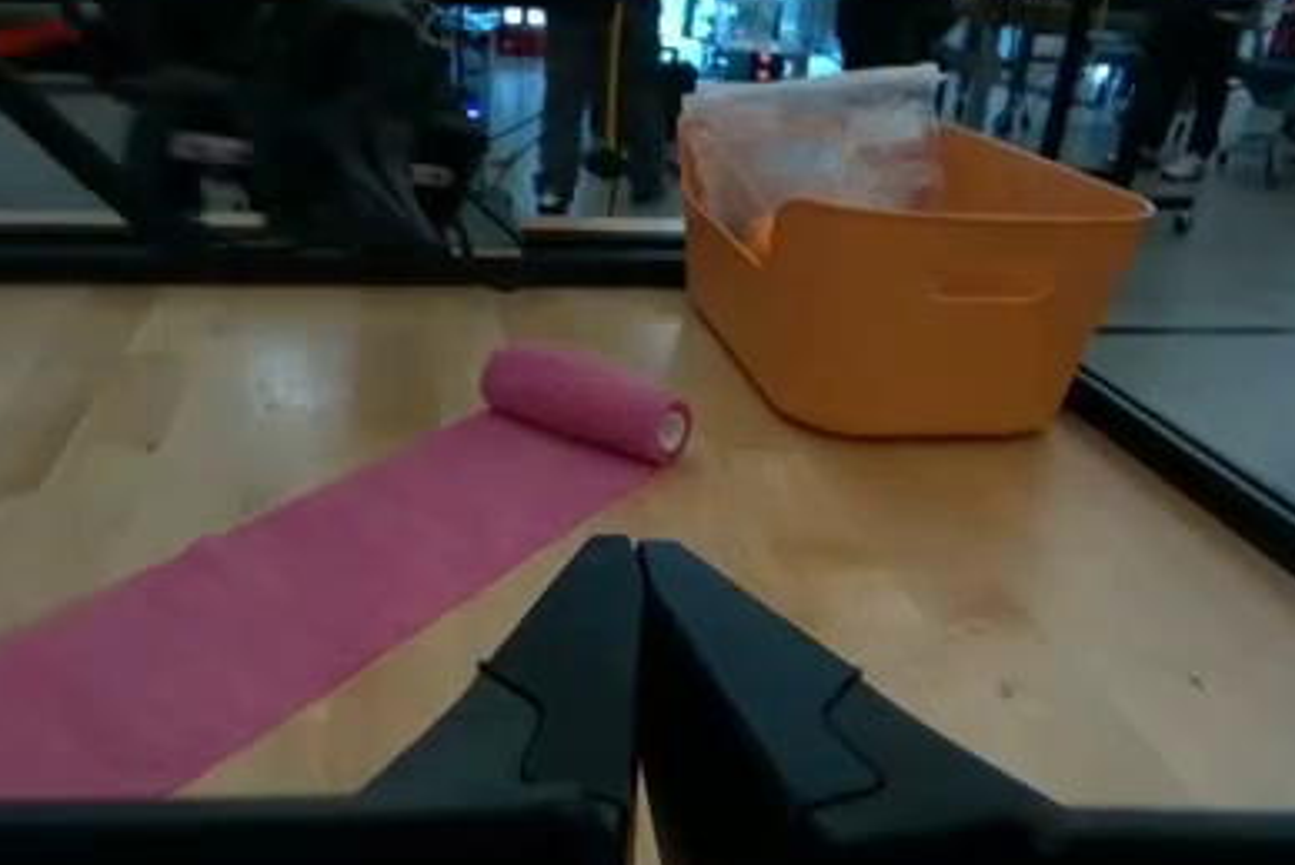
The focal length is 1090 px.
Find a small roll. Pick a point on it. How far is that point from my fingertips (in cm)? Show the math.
Where the fingertips would meet: pixel (635, 580), depth ≈ 10.9 cm
Small roll: pixel (555, 389), depth ≈ 51.7 cm
Forward = object depth − fingertip depth = 51.7 − 10.9 = 40.8 cm
Right of the fingertips ≈ 0.2 cm
Down from the fingertips ≈ -2.2 cm
Total distance = √(forward² + right² + down²) = √(40.8² + 0.2² + (-2.2)²) = 40.9 cm
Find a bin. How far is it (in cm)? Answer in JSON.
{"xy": [909, 318], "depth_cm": 50.3}
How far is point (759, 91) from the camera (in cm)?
67.5
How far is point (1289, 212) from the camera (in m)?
4.75
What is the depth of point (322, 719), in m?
0.34
